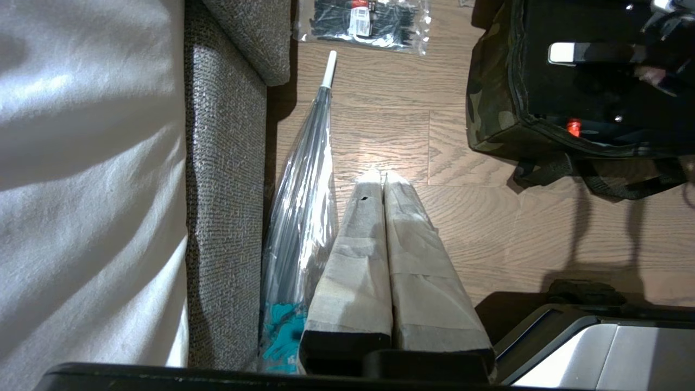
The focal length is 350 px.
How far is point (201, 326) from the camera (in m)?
0.318
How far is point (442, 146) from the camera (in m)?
0.605
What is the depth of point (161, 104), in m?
0.225
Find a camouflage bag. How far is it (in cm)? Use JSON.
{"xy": [512, 134], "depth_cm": 49.1}
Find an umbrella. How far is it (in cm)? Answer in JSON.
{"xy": [300, 237], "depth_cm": 55.4}
